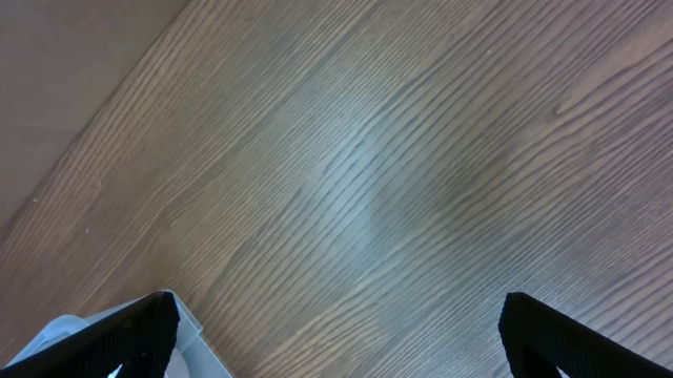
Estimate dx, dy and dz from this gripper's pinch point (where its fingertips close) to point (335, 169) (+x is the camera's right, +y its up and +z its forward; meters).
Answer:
(0.003, 0.055, 0.284)

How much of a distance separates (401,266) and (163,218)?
0.972 ft

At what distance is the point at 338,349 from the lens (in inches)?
15.41

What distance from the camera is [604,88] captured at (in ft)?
1.055

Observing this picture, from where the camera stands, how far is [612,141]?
0.323 meters

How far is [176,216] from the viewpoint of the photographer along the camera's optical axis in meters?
0.423

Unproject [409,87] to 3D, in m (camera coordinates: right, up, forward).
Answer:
(0.080, 0.105, 0.357)

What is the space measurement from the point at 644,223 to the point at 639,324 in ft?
0.327

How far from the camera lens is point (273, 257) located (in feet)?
1.313

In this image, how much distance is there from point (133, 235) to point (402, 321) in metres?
0.351

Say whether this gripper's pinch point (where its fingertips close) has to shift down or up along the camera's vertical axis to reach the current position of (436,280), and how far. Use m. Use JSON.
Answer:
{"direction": "down", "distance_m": 0.065}

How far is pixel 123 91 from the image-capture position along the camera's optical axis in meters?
0.427

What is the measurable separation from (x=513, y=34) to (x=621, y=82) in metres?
0.109

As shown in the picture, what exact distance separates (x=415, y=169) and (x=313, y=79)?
0.490 feet

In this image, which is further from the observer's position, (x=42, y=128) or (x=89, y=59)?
(x=42, y=128)

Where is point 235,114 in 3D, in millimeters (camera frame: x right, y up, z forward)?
(-115, 85, 399)

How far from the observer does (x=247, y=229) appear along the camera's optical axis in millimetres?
405

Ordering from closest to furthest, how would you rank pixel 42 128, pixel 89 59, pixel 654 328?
pixel 654 328 → pixel 89 59 → pixel 42 128

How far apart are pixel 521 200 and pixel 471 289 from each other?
10.5 cm

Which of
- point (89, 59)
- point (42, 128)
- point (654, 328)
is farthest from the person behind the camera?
point (42, 128)

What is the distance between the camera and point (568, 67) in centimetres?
32.7

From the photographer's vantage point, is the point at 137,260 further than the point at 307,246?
Yes

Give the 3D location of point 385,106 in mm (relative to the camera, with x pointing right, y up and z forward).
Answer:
(55, 86, 364)

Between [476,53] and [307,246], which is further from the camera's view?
[307,246]

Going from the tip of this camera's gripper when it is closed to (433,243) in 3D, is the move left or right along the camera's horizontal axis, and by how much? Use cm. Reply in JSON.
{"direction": "right", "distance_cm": 10.7}

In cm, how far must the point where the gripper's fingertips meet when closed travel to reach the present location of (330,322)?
32.0

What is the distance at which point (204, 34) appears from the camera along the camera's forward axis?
0.400 metres
